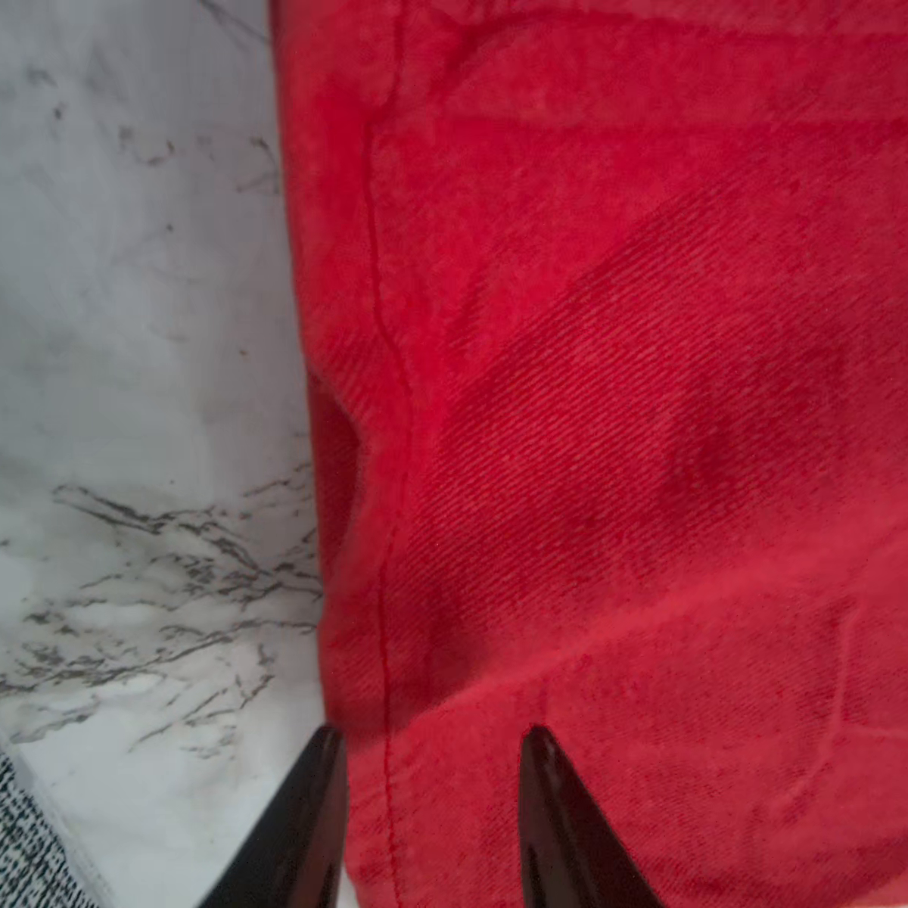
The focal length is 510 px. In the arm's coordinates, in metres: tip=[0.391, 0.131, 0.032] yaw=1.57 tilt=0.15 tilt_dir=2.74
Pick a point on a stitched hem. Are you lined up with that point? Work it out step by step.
Stitched hem: pixel (388, 551)
Where the gripper would land: (420, 691)
Offset right in the image ≈ -0.006 m
Offset up in the image ≈ 0.029 m
Image right, in the arm's axes = (cos(yaw), sin(yaw)) = (cos(1.57), sin(1.57)) = (0.001, 1.000)
Image up, in the arm's axes = (-sin(yaw), cos(yaw)) = (-1.000, 0.001)
Move = offset right * image right + offset up * image up = -0.006 * (0.001, 1.000) + 0.029 * (-1.000, 0.001) = (-0.029, -0.006) m
Goal = tip + move = (0.391, 0.131) + (-0.029, -0.006) = (0.362, 0.125) m
Length of the move = sqrt((-0.029)^2 + (-0.006)^2) = 0.030 m
Lined up (within 0.02 m)? 0.030 >= 0.02, so no
